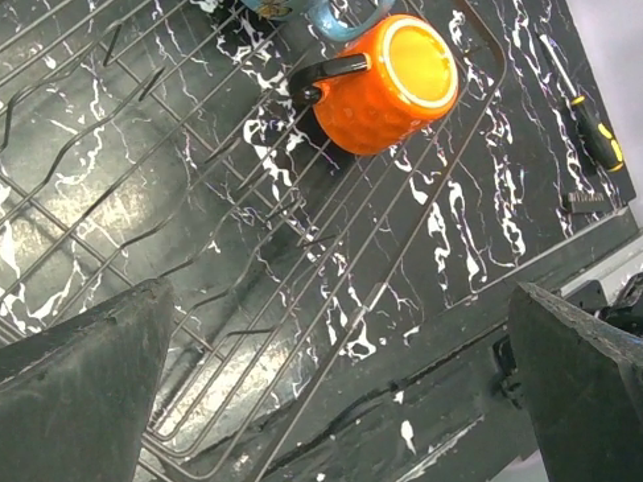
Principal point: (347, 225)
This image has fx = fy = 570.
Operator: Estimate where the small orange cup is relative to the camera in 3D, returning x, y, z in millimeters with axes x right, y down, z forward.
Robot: (23, -94, 407)
